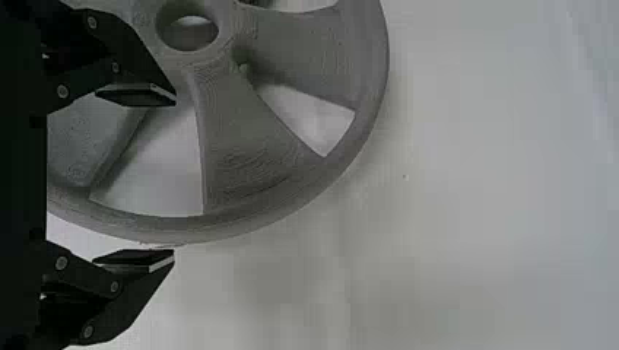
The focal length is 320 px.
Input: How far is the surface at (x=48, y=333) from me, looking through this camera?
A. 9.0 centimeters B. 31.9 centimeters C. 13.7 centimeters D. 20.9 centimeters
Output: A. 9.0 centimeters
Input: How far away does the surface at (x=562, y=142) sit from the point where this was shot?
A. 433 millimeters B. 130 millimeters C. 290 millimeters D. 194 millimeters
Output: C. 290 millimeters
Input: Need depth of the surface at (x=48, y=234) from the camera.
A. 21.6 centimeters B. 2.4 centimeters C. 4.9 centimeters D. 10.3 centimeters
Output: A. 21.6 centimeters
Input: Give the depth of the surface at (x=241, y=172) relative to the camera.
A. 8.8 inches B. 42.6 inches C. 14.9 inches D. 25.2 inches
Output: A. 8.8 inches
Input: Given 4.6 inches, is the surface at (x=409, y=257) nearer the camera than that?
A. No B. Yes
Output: A. No
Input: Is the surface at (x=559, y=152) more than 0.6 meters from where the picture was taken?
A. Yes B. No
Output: B. No
